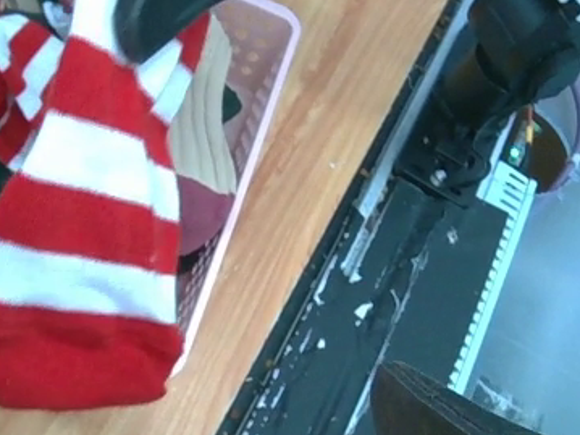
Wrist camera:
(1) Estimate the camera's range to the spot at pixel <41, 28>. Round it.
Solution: 0.40 m
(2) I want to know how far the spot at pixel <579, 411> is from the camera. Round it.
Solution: 0.56 m
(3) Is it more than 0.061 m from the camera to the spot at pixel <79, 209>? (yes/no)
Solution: yes
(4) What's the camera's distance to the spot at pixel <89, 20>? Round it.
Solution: 0.15 m
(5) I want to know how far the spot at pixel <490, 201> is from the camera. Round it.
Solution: 0.62 m
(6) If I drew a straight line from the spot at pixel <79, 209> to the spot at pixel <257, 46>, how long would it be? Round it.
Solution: 0.40 m
